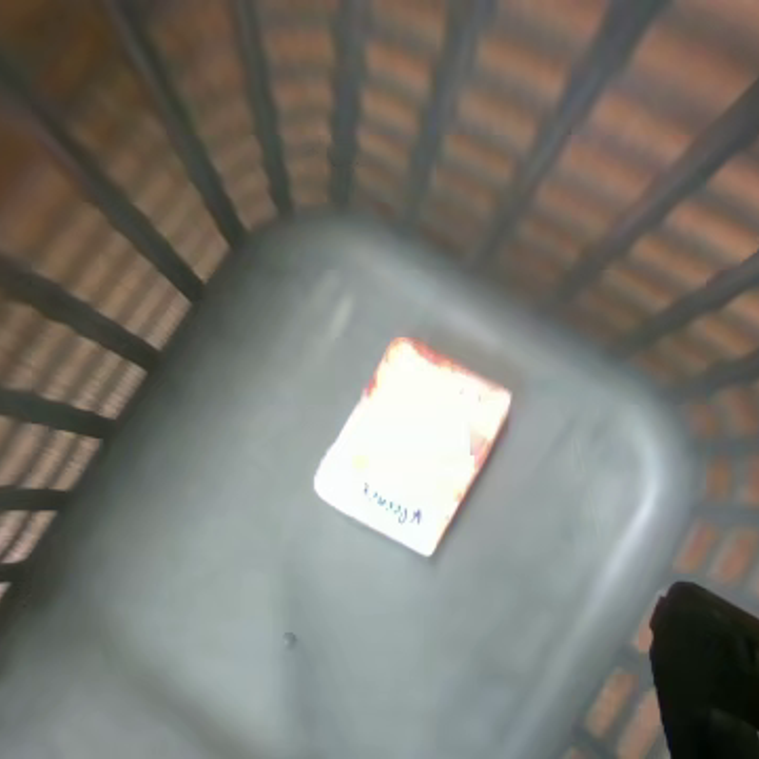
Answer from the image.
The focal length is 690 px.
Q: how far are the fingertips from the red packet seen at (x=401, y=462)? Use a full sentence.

The red packet seen at (x=401, y=462) lies roughly 8.1 inches from the fingertips.

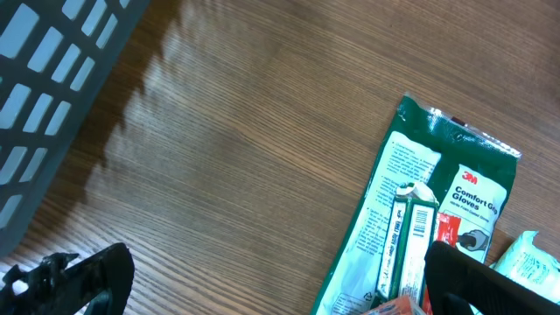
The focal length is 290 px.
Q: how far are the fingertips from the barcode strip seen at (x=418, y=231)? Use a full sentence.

The barcode strip seen at (x=418, y=231) lies roughly 7.3 inches from the fingertips.

